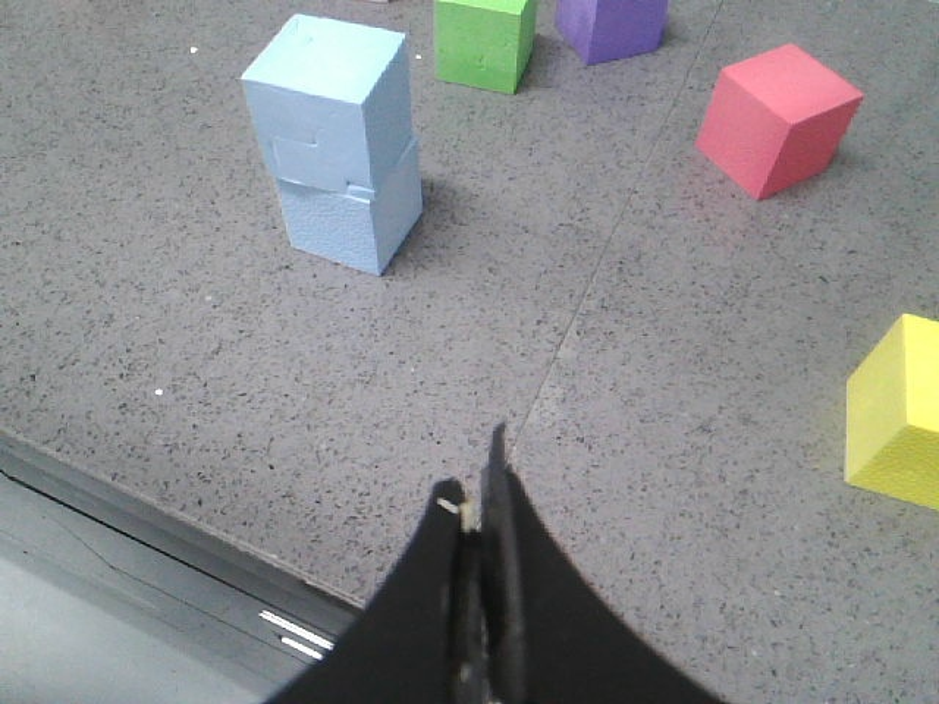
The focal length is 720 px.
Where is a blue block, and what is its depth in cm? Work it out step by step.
Position in the image: (327, 88)
Edge pixels: (248, 106), (409, 99)
Span in pixels = √((409 - 248)² + (106 - 99)²) = 161 px
Actual span ≈ 8.0 cm
Distance = focal length · actual span / span in pixels = 720 · 8.0 / 161 = 35.8 cm
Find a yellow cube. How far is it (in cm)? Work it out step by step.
Position in the image: (891, 461)
Edge pixels: (892, 326), (892, 496)
Span in pixels = 496 - 326 = 170 px
Actual span ≈ 8.0 cm
Distance = focal length · actual span / span in pixels = 720 · 8.0 / 170 = 33.9 cm
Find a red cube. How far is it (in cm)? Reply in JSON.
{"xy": [781, 110], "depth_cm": 42.5}
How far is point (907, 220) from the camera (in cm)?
45.7
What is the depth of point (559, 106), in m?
0.52
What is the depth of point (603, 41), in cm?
53.6
